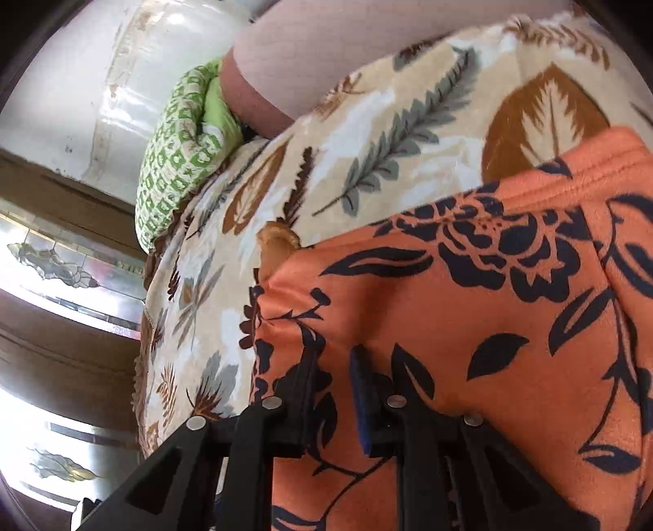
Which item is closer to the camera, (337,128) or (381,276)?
(381,276)

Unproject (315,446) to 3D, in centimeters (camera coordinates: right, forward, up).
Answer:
(-0.6, 8.8, -6.5)

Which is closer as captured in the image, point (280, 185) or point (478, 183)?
point (478, 183)

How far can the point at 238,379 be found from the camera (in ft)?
0.723

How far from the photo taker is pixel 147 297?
1.695 feet

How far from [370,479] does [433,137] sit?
20.9cm

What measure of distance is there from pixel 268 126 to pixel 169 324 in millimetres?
430

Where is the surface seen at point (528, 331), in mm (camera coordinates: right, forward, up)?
(73, 71, -16)

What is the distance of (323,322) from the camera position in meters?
0.117

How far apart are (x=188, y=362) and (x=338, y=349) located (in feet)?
0.984

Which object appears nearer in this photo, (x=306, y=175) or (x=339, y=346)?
(x=339, y=346)

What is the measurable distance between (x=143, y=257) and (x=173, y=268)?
649 millimetres

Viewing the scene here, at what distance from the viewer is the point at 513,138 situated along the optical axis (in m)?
0.108

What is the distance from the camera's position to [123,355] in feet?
2.473

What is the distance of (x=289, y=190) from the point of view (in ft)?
0.848

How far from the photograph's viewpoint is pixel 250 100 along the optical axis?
344mm

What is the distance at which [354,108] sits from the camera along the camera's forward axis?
23.2 cm

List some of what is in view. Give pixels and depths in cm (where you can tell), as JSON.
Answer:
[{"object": "window", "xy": [49, 261]}, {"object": "orange garment", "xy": [469, 326], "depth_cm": 8.6}]
